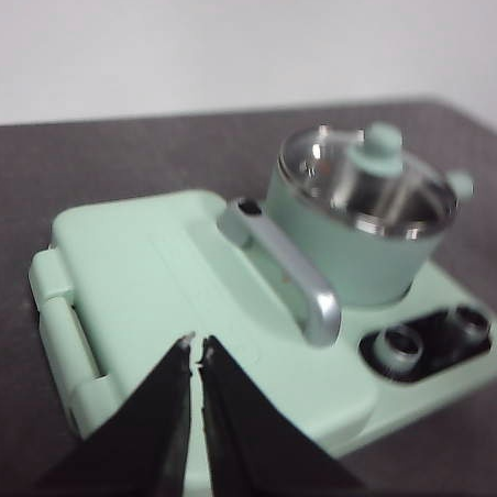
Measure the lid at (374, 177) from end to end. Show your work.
True size ≈ 16.0 cm
Edge pixels: (292, 134), (453, 218)
Size in pixels = √((453 − 292)² + (218 − 134)²) = 182 px
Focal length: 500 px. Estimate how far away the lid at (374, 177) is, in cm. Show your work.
Depth = focal length × true size ÷ size in pixels = 500 × 16.0 ÷ 182 = 44.0 cm
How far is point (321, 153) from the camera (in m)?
0.471
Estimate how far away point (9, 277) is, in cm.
47.2
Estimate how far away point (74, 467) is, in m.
0.072
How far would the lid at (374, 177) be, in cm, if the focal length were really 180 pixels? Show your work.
Depth = focal length × true size ÷ size in pixels = 180 × 16.0 ÷ 182 = 15.8 cm
